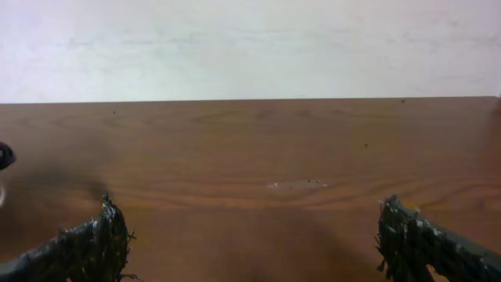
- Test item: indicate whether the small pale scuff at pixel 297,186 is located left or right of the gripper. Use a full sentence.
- For alignment with the small pale scuff at pixel 297,186, the direction of travel is right.
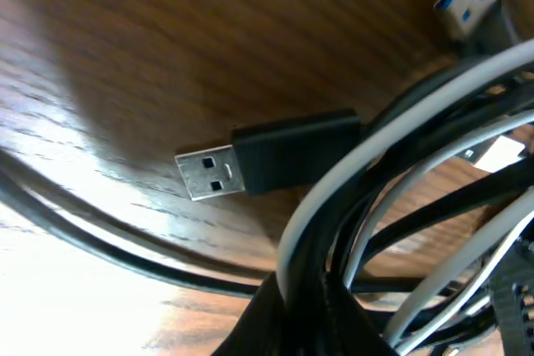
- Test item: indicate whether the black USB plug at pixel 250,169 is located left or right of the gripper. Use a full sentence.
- For alignment with the black USB plug at pixel 250,169, the direction of travel is left.
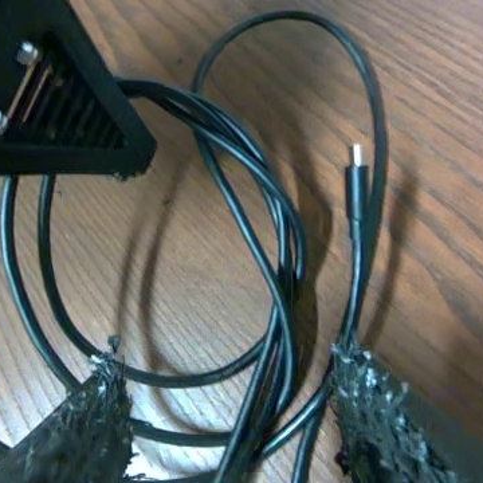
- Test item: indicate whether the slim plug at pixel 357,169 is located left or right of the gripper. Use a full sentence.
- For alignment with the slim plug at pixel 357,169, the direction of travel is right.
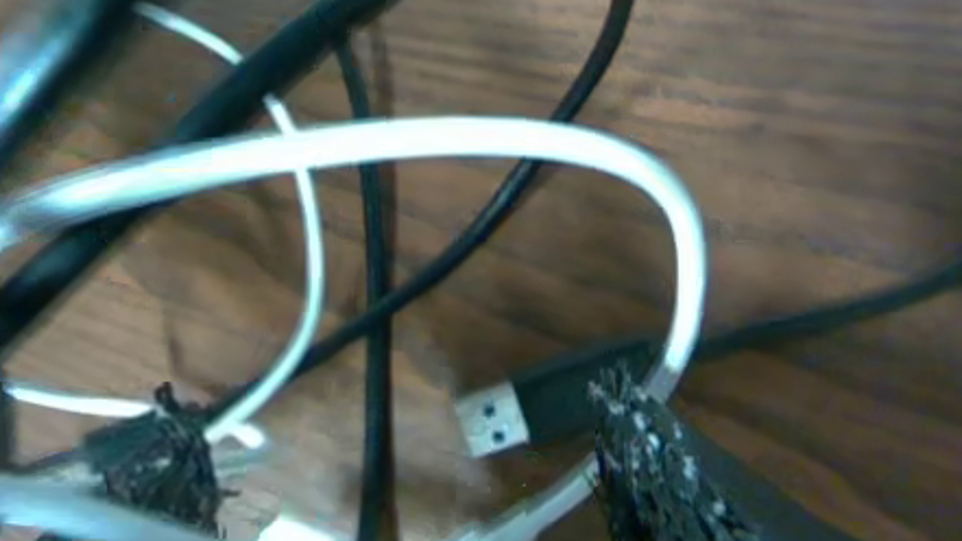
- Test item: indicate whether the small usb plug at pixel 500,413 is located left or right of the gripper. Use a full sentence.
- For alignment with the small usb plug at pixel 500,413, the direction of travel is right.
